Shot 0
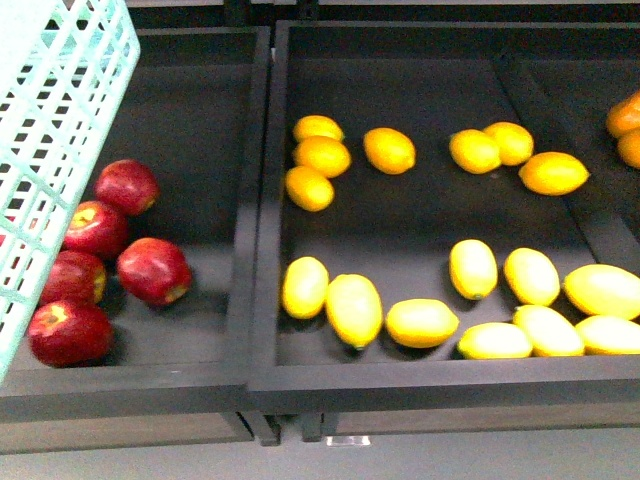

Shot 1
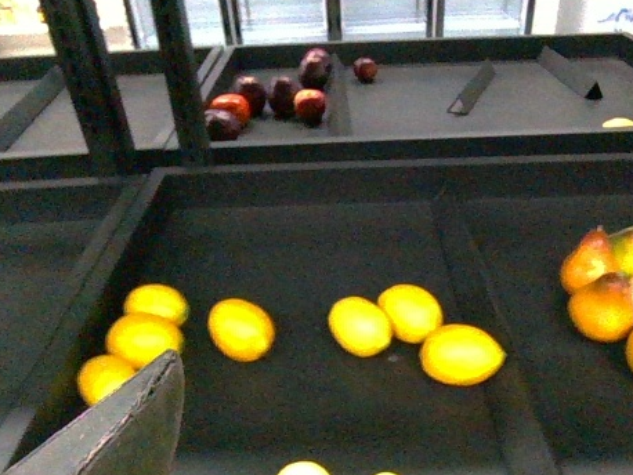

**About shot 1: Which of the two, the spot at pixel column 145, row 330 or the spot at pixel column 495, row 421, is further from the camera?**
spot at pixel column 145, row 330

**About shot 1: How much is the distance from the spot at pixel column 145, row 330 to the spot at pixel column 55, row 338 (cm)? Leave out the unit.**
9.6

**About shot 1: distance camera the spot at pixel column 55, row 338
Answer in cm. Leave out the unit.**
64.5

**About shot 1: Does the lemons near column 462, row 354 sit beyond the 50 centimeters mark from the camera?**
yes

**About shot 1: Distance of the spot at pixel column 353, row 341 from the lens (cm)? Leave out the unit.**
66.3

